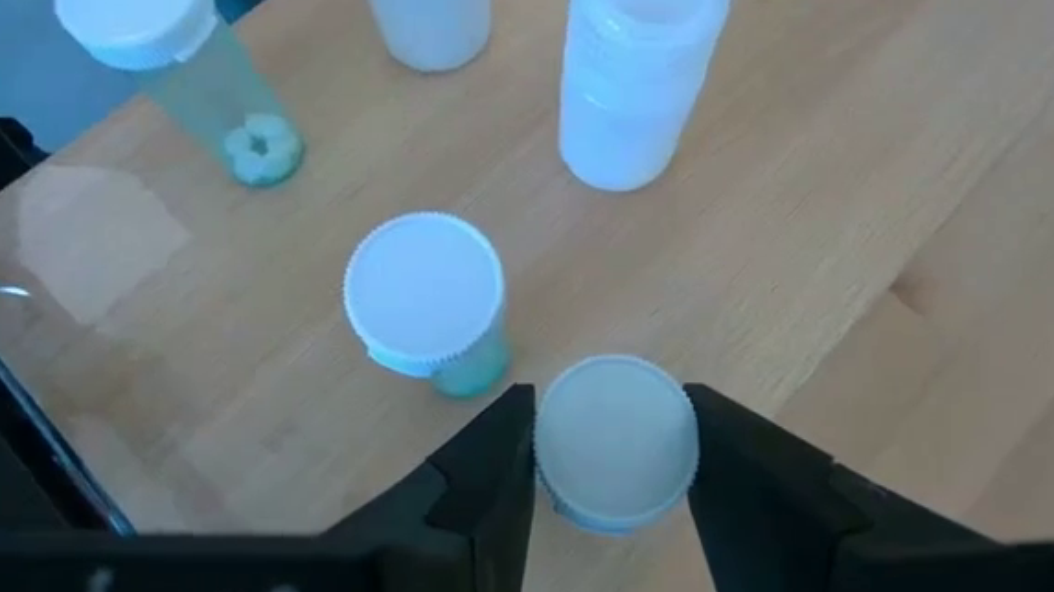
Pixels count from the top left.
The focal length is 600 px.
Q: After rotating the picture a whole turn, is the small white-capped medicine bottle at (151,30) on the right or left of the white cap at (617,423)?
A: left
Q: Suppose the image is rotated 180 degrees. Which of the small white-capped medicine bottle at (151,30) or the white cap at (617,423) would end up nearer the bottom edge?
A: the small white-capped medicine bottle
Q: Numbering the items starting from the image's left edge, which gets number 1, the white cap at (617,423) or the small white-capped medicine bottle at (151,30)?
A: the small white-capped medicine bottle
